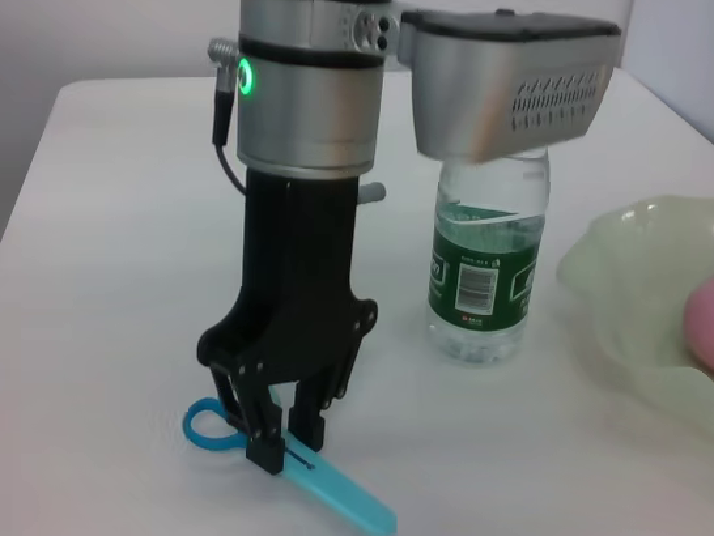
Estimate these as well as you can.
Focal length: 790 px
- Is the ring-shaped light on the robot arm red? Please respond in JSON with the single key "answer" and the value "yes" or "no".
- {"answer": "no"}
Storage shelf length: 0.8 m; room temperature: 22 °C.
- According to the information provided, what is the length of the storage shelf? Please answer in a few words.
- 0.8 m
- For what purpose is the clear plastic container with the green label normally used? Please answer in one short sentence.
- It is normally used for holding water or another drink.
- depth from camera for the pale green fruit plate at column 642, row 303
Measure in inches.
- 19.6 in
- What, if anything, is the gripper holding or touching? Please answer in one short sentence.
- The gripper is holding a tool with a blue loop handle and a long turquoise part.
